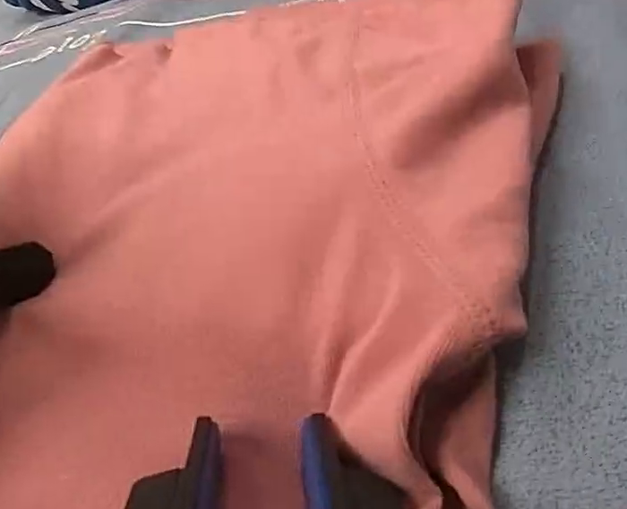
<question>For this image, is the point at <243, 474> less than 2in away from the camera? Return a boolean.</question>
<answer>false</answer>
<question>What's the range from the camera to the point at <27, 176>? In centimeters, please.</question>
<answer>18.6cm</answer>
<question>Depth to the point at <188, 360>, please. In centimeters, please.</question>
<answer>13.2cm</answer>
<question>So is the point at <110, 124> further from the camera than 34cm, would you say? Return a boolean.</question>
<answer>false</answer>
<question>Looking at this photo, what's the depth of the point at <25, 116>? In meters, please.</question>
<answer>0.216m</answer>
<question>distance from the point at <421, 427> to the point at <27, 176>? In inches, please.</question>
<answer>6.5in</answer>
